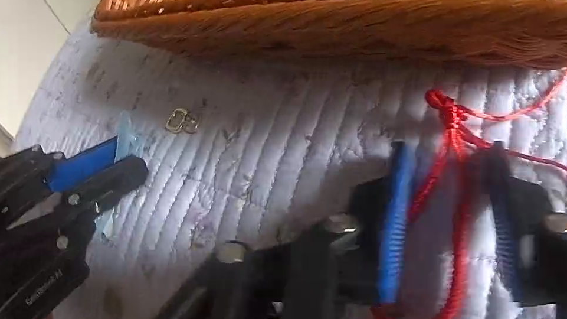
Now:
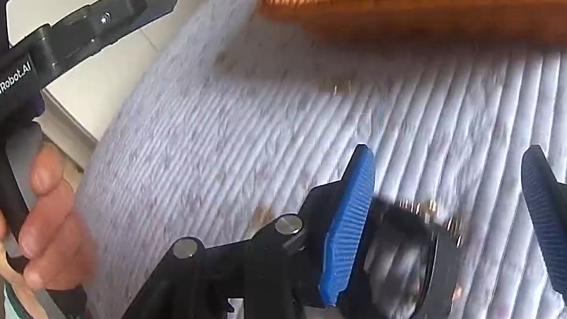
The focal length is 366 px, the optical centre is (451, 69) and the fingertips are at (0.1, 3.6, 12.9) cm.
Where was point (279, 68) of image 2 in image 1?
[134, 93]
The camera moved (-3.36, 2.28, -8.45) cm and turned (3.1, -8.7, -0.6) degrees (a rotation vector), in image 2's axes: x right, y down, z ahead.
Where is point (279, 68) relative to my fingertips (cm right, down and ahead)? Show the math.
In image 1: (134, 93)
Lens distortion: too large to triangulate
Depth ≈ 28.5 cm
Right of the camera ≈ -14.5 cm
Down from the camera ≈ 0.0 cm
Offset = (right, down, depth) - fingertips = (-14.5, 0.0, 28.5) - (0.1, 3.6, 12.9) = (-14.6, -3.6, 15.6) cm
Between the fingers? no
